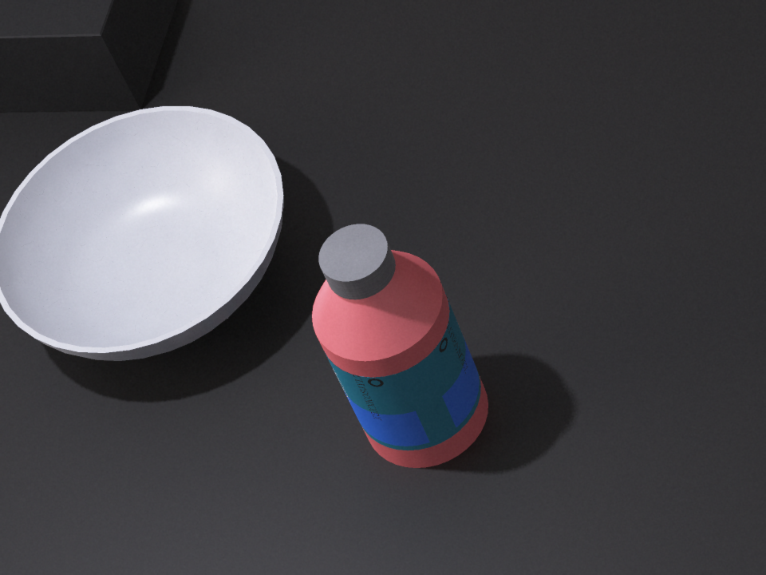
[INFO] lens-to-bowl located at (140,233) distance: 117.5 centimetres.
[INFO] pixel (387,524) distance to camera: 103.7 centimetres.
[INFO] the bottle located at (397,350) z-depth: 98.1 centimetres.
